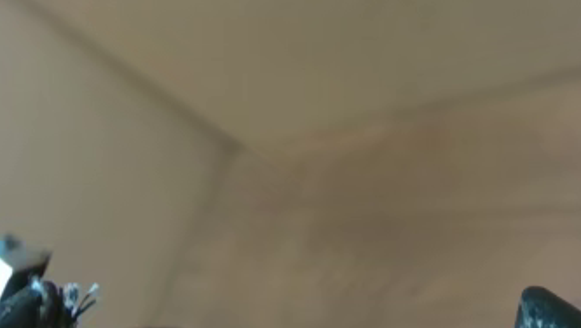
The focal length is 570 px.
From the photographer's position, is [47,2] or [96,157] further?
[96,157]

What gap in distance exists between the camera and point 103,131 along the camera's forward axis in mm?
1138

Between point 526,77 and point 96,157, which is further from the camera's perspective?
point 96,157

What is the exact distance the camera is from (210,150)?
1264 millimetres

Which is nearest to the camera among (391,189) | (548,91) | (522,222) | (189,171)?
(522,222)

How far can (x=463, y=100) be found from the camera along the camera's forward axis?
0.73 m

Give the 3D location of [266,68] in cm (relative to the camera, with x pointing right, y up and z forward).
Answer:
(-3.7, 14.9, 87.0)

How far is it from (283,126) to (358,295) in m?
0.41

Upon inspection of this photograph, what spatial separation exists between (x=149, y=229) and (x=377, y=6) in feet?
2.41

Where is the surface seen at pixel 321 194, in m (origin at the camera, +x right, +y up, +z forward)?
(0.049, -0.045, 0.874)

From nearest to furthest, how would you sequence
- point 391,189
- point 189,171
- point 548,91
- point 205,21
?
point 548,91
point 391,189
point 205,21
point 189,171

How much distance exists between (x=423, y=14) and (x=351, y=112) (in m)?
0.27

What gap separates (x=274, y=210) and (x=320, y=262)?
0.19 m

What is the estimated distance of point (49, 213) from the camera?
107.1 centimetres

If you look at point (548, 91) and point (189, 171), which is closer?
point (548, 91)

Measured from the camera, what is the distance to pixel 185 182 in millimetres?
1230

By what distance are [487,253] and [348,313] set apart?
0.20m

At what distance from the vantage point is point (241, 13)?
0.76 meters

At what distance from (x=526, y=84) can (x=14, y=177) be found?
87.7 centimetres

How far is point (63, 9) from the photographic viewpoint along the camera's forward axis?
3.233 ft

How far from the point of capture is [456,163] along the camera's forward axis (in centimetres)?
68.4

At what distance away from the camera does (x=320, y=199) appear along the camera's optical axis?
873mm

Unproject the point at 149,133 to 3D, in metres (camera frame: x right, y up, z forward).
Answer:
(-0.295, 0.066, 1.193)
